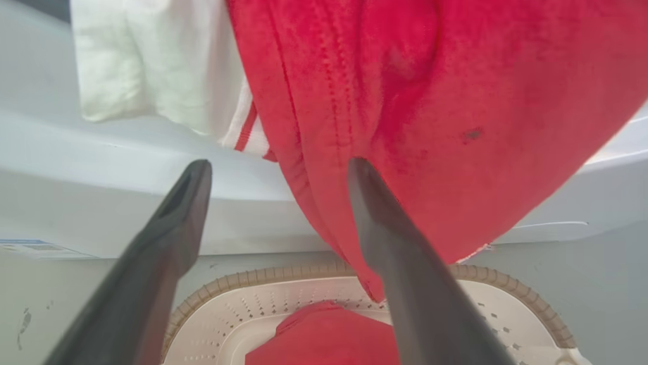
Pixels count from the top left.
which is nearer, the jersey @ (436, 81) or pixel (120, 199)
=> jersey @ (436, 81)
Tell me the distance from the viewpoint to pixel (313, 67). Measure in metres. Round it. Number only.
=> 0.11
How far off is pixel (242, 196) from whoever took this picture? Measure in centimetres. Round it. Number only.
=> 21
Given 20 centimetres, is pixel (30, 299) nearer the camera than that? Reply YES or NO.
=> NO
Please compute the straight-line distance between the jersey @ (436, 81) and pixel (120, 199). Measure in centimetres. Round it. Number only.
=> 19
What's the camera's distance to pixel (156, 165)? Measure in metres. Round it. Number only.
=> 0.18
